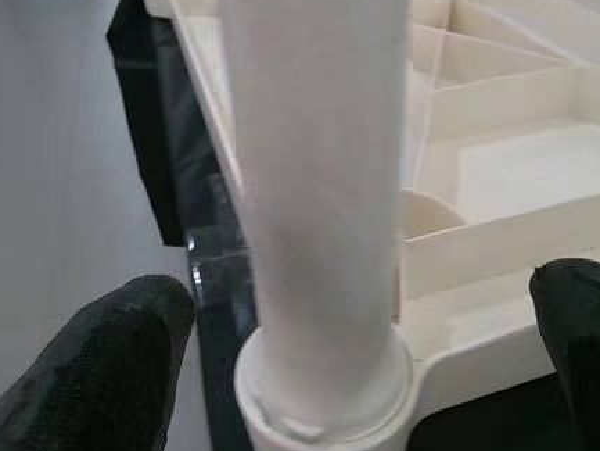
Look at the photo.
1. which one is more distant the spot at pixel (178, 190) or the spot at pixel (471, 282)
I'd go with the spot at pixel (178, 190).
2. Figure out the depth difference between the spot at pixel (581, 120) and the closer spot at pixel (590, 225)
The spot at pixel (581, 120) sits 4.0 inches further back.
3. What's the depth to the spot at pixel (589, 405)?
That's 3.1 inches.
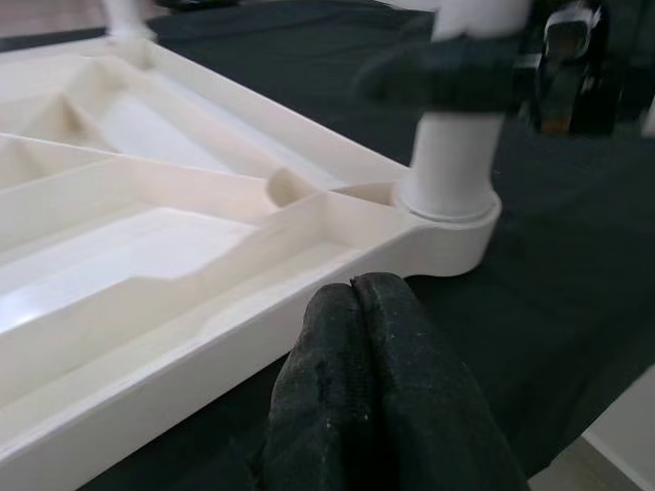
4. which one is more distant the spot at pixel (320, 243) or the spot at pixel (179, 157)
I'd go with the spot at pixel (179, 157).
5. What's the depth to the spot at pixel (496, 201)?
That's 7.4 inches.
